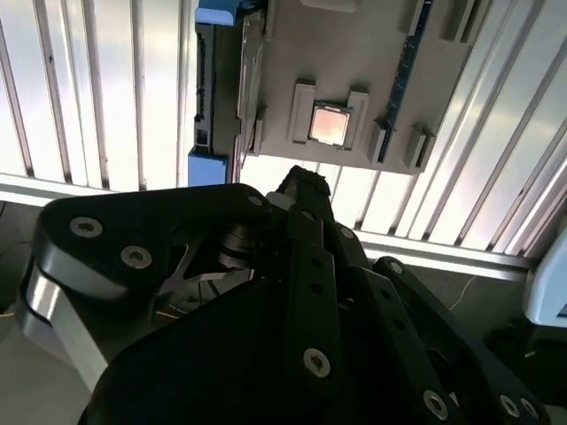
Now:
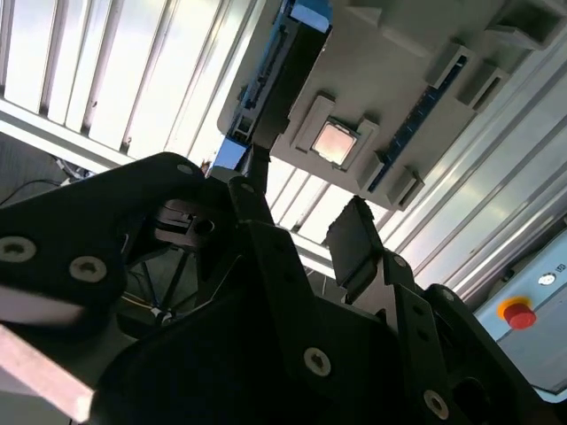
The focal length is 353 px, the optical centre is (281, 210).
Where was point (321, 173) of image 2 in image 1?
[327, 159]
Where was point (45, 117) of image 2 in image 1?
[71, 183]
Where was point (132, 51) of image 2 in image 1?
[120, 102]
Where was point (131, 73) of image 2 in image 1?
[126, 122]
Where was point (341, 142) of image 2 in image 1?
[336, 123]
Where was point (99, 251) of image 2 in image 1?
on the gripper
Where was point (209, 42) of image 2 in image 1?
[183, 67]
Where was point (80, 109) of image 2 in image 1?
[95, 167]
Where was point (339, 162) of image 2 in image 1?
[341, 142]
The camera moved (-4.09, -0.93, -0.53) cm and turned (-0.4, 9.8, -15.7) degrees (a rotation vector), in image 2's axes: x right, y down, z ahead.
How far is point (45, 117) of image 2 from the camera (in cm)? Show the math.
In image 1: (71, 183)
Lens distortion: small
Without the rotation = (71, 183) rotated by (0.4, -9.8, 15.7) degrees = (-2, 105)
Shift in x = -2 − 45 = -47 px
Pixels from centre = -2 − 281 = -283 px
Depth = (focal length × move right − pixels from centre × move ahead) ÷ shift = (353 × (-4.09) − (-283) × (-0.53)) ÷ (-47) = (-1443.77 − 149.99) ÷ (-47) = -1593.76 ÷ (-47) = 33.9 cm
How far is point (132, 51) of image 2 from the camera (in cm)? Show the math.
In image 1: (120, 102)
Lens distortion: small
Without the rotation = (120, 102) rotated by (0.4, -9.8, 15.7) degrees = (81, 37)
Shift in x = 81 − 132 = -51 px
Pixels from centre = 81 − 281 = -200 px
Depth = (focal length × move right − pixels from centre × move ahead) ÷ shift = (353 × (-4.09) − (-200) × (-0.53)) ÷ (-51) = (-1443.77 − 106) ÷ (-51) = -1549.77 ÷ (-51) = 30.4 cm
